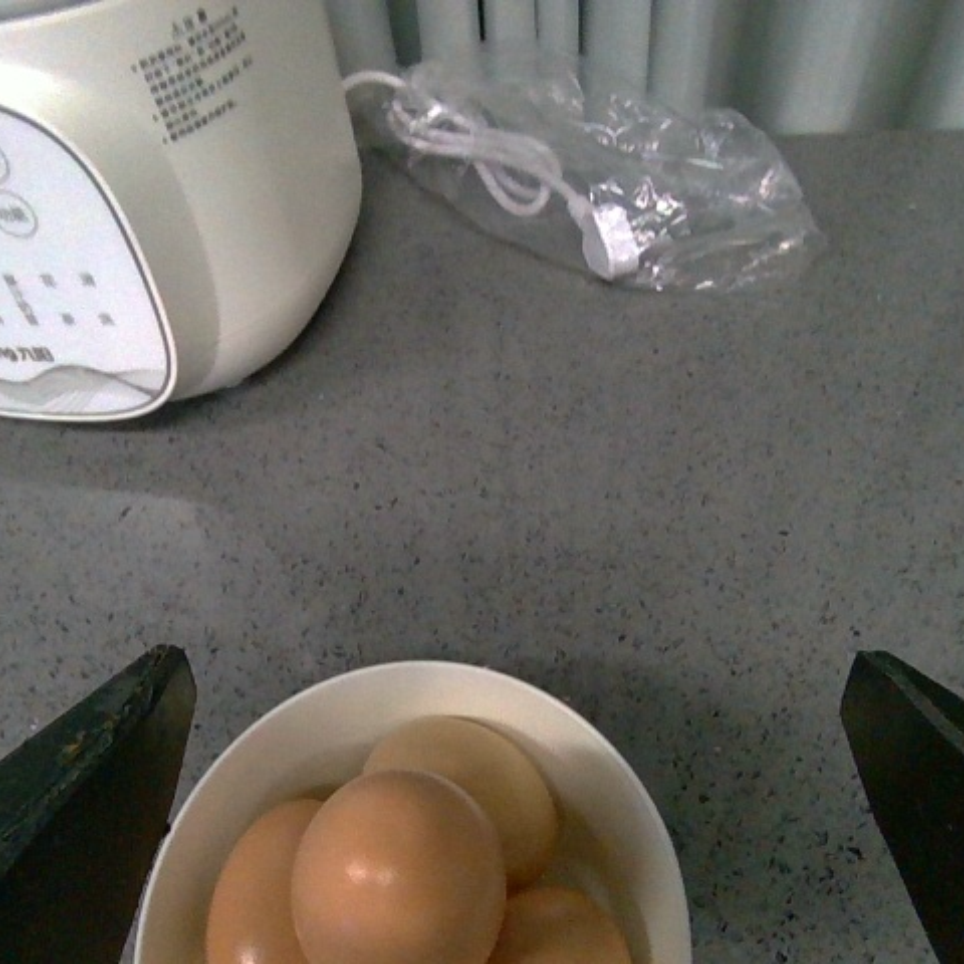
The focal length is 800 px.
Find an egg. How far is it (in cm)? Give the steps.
Position in the image: (396, 872)
Endpoints: (294, 867), (503, 867)
Span in the image = 503 - 294 = 209 px
Real span ≈ 4.1 cm
Distance from the camera = focal length · real span / span in the image = 800 · 4.1 / 209 = 15.7 cm
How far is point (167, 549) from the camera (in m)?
0.311
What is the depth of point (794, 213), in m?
0.376
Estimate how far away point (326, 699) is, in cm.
20.8
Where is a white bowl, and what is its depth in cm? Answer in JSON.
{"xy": [312, 742], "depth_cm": 20.8}
